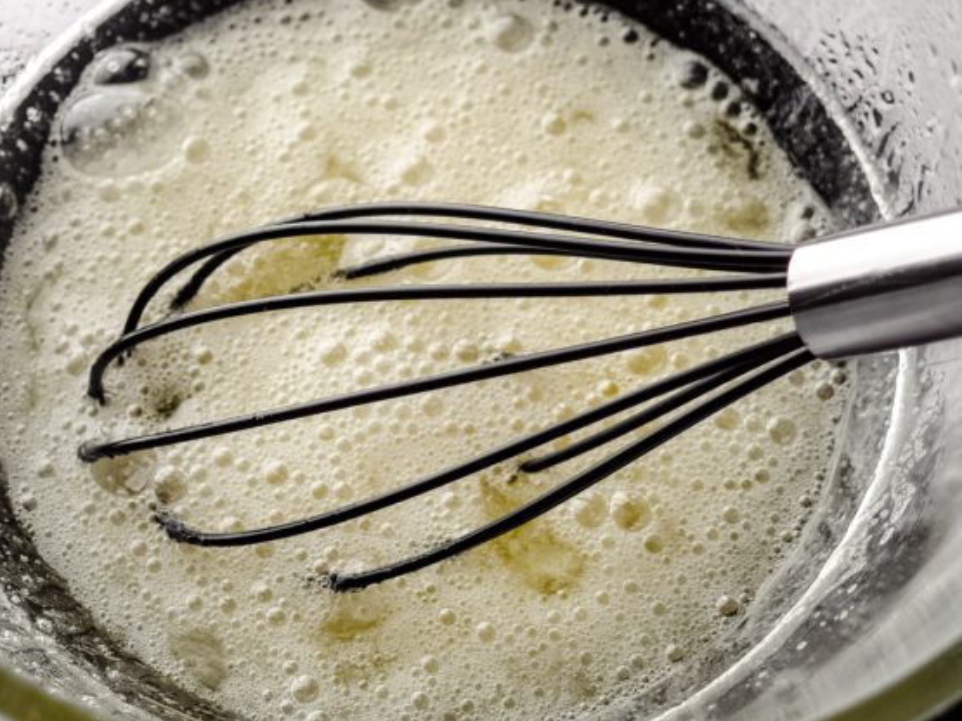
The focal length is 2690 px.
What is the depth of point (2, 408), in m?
0.465
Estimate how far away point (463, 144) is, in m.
0.495
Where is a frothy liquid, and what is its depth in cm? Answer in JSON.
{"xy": [351, 148], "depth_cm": 49.4}
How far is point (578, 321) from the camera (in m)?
0.474
